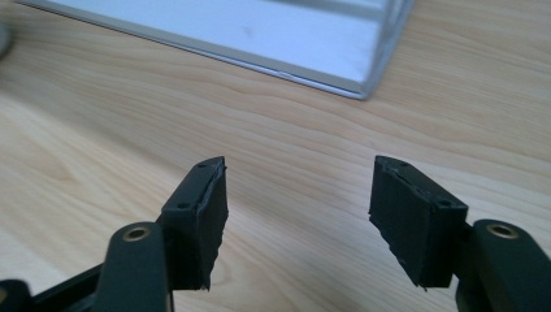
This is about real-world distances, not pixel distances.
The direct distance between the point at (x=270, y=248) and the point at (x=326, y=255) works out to 3cm.
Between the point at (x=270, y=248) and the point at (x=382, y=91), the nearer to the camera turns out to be the point at (x=270, y=248).
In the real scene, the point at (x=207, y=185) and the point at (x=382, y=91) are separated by 16cm, point to point.
